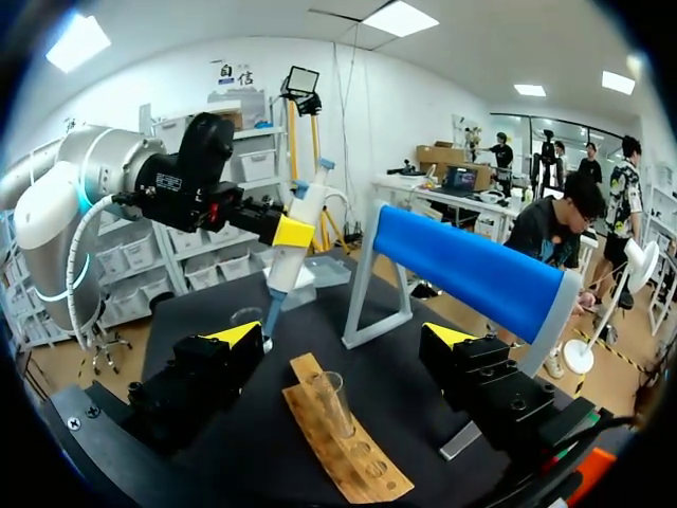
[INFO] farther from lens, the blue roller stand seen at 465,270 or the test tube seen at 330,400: The blue roller stand.
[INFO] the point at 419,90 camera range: 274cm.
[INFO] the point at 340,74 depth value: 211cm.
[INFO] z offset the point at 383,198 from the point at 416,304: 231cm.
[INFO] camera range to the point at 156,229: 129cm.
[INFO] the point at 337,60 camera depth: 202cm.
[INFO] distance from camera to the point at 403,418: 26cm.
